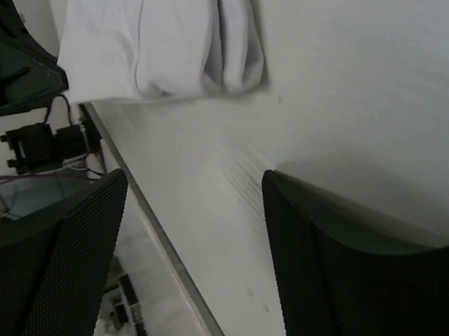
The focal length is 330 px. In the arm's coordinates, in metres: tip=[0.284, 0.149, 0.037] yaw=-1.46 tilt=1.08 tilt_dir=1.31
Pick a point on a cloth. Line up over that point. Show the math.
Cloth: pixel (159, 28)
Where the gripper would land: (246, 158)
Offset right in the image: about -0.053 m
Offset up in the image: about 0.053 m
Image right, in the arm's axes = (cos(yaw), sin(yaw)) = (cos(-1.46), sin(-1.46)) = (0.111, -0.994)
Image up, in the arm's axes = (-sin(yaw), cos(yaw)) = (0.994, 0.111)
Move = offset right * image right + offset up * image up = -0.053 * (0.111, -0.994) + 0.053 * (0.994, 0.111) = (0.047, 0.059) m
Goal = tip + move = (0.284, 0.149) + (0.047, 0.059) = (0.331, 0.208) m
Length of the move = sqrt(0.047^2 + 0.059^2) = 0.075 m
Lined up before moving (within 0.02 m)? 0.075 >= 0.02, so no
